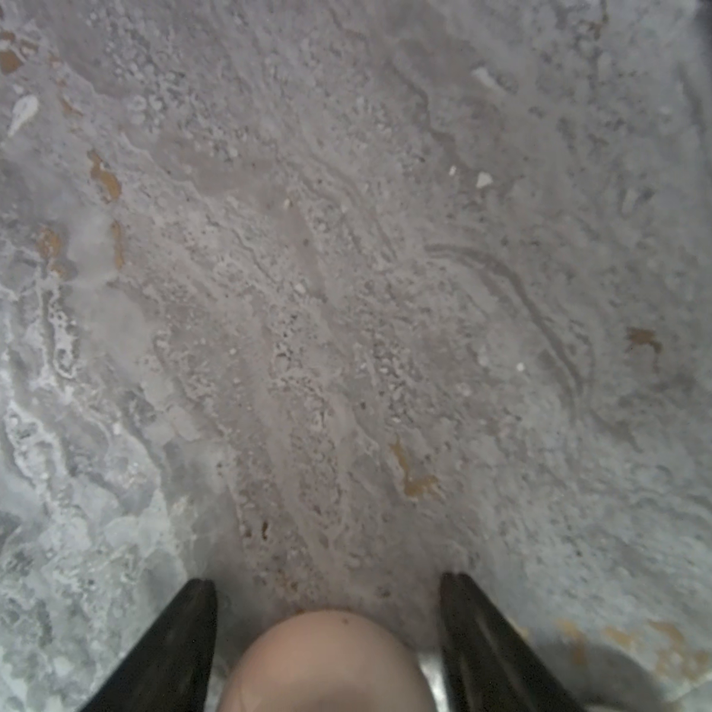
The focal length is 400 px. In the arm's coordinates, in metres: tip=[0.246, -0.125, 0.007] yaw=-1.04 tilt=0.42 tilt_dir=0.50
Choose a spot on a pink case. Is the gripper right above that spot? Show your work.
Pink case: pixel (327, 666)
Spot straight below the gripper: (328, 590)
Gap right in the image ≈ 0.000 m
Gap up in the image ≈ -0.004 m
Image right, in the arm's axes = (cos(yaw), sin(yaw)) = (cos(-1.04), sin(-1.04)) = (0.506, -0.862)
Image up, in the arm's axes = (-sin(yaw), cos(yaw)) = (0.862, 0.506)
Move = gap right · image right + gap up · image up = 0.000 · (0.506, -0.862) + (-0.004) · (0.862, 0.506) = (-0.003, -0.002) m
Goal = tip + move = (0.246, -0.125) + (-0.003, -0.002) = (0.243, -0.127) m
Length of the move = √((-0.003)² + (-0.002)²) = 0.004 m
Lined up (within 0.02 m)? 0.004 < 0.02, so yes
